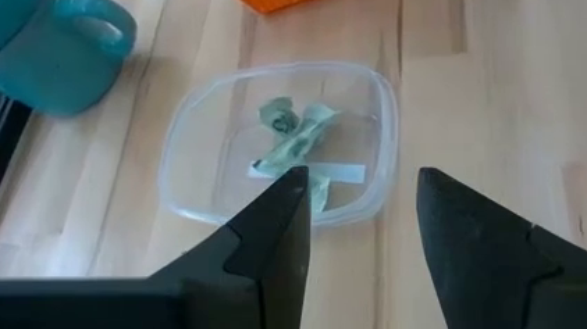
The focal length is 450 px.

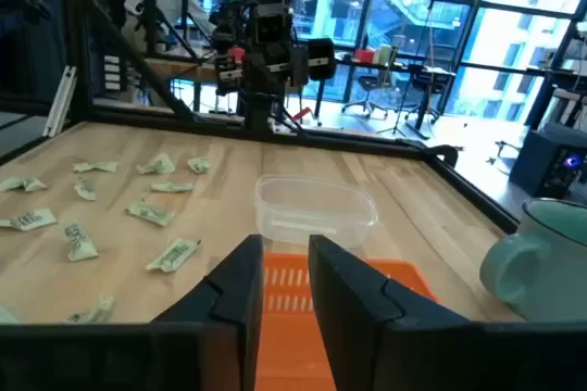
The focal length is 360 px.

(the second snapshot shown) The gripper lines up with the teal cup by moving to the right.
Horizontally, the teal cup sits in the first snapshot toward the left.
